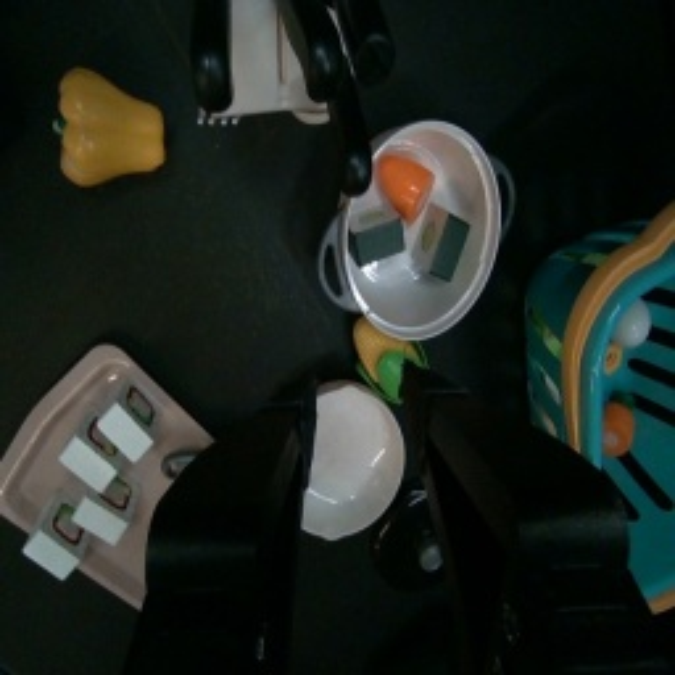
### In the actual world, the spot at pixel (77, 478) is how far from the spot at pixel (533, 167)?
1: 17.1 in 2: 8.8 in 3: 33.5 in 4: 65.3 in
1

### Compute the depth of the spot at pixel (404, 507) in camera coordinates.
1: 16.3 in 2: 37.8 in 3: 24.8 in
1

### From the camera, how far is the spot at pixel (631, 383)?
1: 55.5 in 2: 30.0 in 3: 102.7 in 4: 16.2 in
4

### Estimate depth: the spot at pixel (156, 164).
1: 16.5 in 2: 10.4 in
2

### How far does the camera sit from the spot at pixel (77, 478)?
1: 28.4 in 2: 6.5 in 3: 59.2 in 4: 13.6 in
4

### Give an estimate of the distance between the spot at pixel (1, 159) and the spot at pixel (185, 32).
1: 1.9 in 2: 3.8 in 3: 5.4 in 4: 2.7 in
3

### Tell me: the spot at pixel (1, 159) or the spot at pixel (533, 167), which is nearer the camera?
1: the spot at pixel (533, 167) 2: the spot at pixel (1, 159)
2

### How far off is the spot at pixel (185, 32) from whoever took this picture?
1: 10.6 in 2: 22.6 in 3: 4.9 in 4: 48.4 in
1

